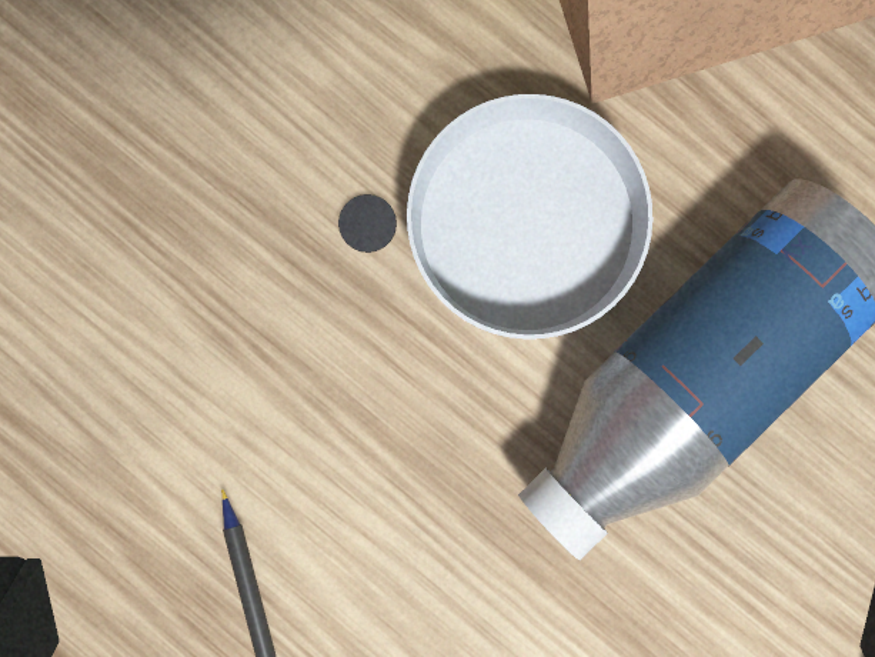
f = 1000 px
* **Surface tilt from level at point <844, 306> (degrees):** 25°
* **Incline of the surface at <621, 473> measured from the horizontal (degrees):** 26°
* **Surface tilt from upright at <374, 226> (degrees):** 90°
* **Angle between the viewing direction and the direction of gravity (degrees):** 3°
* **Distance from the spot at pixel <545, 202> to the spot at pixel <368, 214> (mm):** 65 mm
